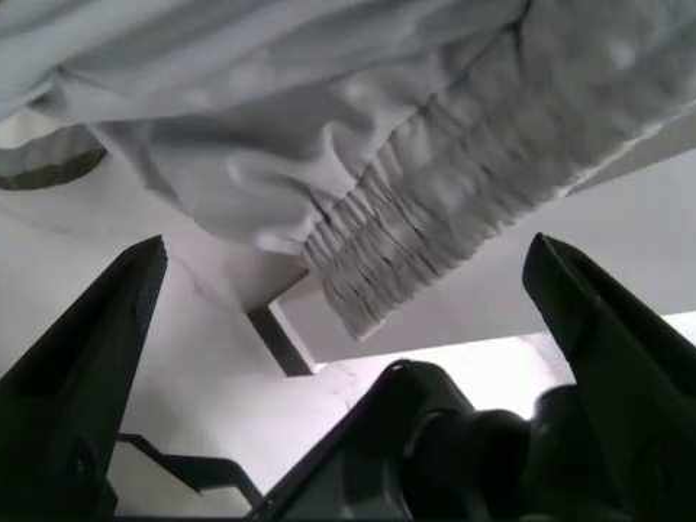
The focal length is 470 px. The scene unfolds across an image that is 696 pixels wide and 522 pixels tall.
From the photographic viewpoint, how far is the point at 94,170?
0.764 m

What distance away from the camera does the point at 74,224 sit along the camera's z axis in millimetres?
723

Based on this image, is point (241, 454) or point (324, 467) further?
point (241, 454)

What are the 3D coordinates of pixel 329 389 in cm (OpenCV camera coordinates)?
(-3.8, 25.7, 93.6)

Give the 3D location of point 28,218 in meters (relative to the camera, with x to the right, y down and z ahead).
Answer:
(-0.498, -0.067, 0.685)

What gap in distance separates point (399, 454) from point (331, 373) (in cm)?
61.2

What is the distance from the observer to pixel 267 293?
0.906 metres

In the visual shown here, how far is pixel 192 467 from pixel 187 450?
0.252 meters

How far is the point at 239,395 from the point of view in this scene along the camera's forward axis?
826 millimetres

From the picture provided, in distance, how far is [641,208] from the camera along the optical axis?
393 millimetres

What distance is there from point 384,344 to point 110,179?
1.769ft

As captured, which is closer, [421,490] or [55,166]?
[421,490]

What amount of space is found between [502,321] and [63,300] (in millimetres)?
632

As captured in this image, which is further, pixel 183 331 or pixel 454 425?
pixel 183 331

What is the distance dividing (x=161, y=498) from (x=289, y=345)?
1.236 ft

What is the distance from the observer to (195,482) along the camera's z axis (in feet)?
1.717

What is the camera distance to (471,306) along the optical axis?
542mm

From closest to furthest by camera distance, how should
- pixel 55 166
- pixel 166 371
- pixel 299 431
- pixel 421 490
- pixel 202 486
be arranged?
pixel 421 490 < pixel 202 486 < pixel 55 166 < pixel 166 371 < pixel 299 431

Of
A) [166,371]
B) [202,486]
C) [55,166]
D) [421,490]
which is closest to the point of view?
[421,490]

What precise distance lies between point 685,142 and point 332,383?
723 millimetres

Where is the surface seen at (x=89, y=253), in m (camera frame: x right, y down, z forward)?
(-0.421, -0.013, 0.726)

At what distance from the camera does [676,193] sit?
37.3 cm

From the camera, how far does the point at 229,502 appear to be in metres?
0.546
